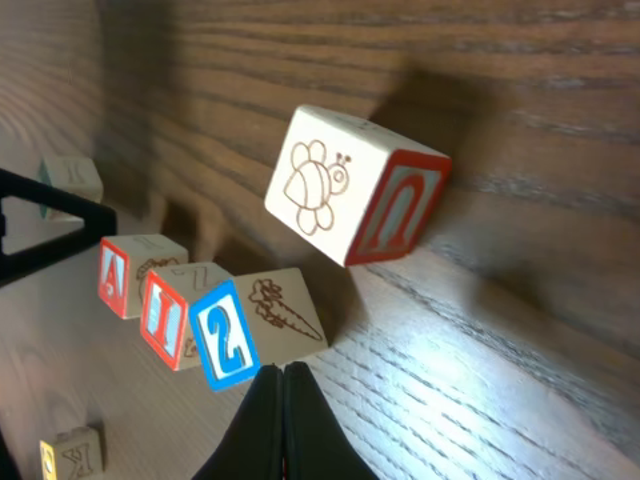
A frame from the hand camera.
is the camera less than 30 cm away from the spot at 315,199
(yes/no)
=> Yes.
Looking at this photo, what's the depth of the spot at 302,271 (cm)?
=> About 14.8 cm.
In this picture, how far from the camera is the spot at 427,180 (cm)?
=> About 10.7 cm.
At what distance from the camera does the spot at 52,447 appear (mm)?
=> About 264 mm.
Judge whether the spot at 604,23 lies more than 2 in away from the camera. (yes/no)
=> Yes.
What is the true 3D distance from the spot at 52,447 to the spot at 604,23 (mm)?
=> About 338 mm.
